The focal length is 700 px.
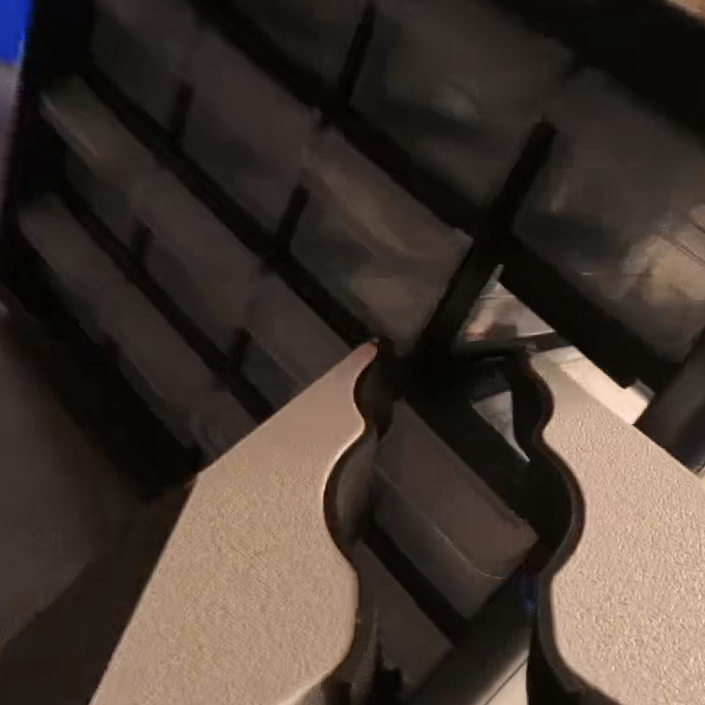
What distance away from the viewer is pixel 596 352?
14.9 cm

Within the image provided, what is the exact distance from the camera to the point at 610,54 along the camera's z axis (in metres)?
0.134

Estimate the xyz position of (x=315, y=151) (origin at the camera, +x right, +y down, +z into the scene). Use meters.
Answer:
(-0.007, -0.052, 0.199)

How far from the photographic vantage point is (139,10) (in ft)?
0.789

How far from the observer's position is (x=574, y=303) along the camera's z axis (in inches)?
5.99

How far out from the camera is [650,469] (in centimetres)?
9.4

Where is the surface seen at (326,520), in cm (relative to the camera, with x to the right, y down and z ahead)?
(-0.2, 2.2, 9.0)

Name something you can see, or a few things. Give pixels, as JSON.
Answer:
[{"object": "clear drawers", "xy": [406, 236]}]

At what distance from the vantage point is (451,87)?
164mm

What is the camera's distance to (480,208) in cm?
16.5

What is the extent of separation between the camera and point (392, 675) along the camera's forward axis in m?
0.190
